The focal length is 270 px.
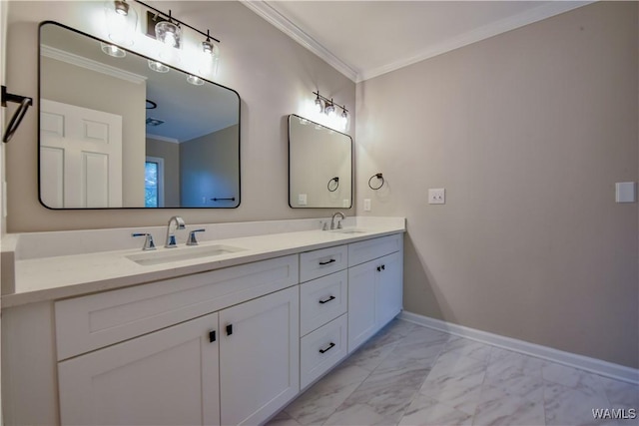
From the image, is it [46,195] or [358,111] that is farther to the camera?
[358,111]

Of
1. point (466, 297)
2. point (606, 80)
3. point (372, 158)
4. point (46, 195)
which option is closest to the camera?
point (46, 195)

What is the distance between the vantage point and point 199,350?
3.17ft

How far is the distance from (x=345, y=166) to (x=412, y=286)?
1.25m

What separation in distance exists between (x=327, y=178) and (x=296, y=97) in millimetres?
706

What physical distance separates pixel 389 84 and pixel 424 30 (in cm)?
52

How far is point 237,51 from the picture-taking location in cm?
169

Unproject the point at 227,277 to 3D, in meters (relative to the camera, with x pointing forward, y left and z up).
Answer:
(1.04, 0.35, -0.25)

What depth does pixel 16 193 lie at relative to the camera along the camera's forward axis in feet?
3.31

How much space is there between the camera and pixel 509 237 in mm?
1945

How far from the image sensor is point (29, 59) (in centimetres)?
104

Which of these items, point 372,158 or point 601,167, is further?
point 372,158

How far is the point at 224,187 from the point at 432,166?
165cm

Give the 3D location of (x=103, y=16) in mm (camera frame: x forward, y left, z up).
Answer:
(1195, 949, 863)

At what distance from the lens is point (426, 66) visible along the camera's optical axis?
229 cm

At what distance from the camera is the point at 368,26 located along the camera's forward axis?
6.51ft

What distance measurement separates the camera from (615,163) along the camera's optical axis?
160cm

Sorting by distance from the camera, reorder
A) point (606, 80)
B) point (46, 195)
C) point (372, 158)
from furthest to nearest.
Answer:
1. point (372, 158)
2. point (606, 80)
3. point (46, 195)

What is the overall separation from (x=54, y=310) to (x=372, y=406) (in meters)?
1.40

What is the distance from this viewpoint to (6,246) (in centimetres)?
72

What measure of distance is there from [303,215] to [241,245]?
0.80 m

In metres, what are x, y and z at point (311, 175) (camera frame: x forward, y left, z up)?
(2.23, 0.07, 0.31)
